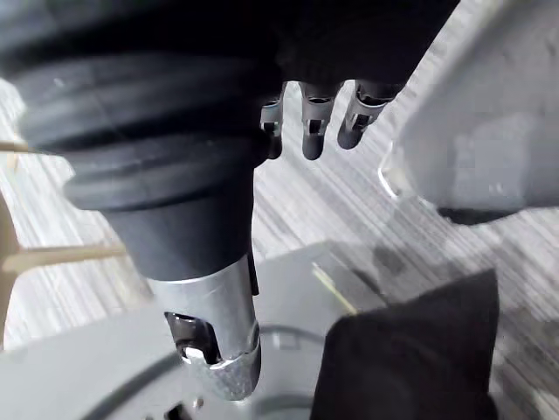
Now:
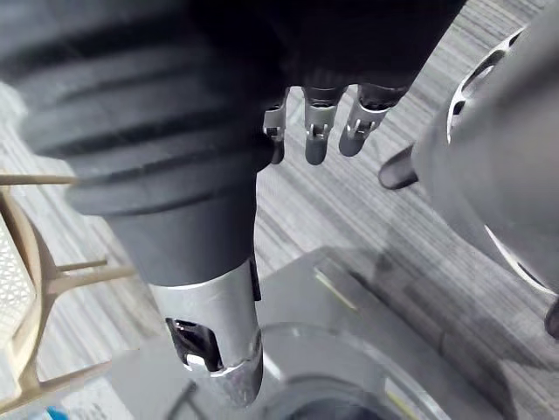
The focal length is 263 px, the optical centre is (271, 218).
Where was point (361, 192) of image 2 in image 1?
[373, 179]
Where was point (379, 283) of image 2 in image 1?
[388, 285]
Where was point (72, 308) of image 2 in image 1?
[69, 291]
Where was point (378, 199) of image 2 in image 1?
[393, 187]
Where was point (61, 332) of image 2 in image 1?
[58, 314]
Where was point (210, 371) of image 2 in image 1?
on the gripper
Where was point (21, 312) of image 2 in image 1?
out of view
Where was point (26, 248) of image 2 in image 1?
out of view
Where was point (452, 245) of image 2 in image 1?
[482, 245]
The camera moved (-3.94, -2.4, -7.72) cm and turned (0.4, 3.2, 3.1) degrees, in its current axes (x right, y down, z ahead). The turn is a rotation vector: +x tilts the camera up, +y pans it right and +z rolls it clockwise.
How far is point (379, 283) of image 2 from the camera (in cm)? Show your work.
In image 1: (388, 285)
Lens distortion: small
Corrected for the turn = (388, 285) rotated by (-0.4, -3.2, -3.1) degrees = (374, 279)
Disparity in x = 374 - 379 = -5 px, too small to triangulate
Depth by eye ~ 59.2 cm
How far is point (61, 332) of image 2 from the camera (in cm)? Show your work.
In image 1: (58, 314)
Lens distortion: small
Corrected for the turn = (58, 314) rotated by (-0.4, -3.2, -3.1) degrees = (38, 333)
Disparity in x = 38 - 61 = -23 px
Pixels from centre = 38 - 271 = -233 px
Depth = (focal length * move right - pixels from centre * move ahead) / disparity = (263 * (-3.94) - (-233) * (-7.72)) / (-23) = (-1036.22 - 1798.76) / (-23) = -2834.98 / (-23) = 123.3 cm
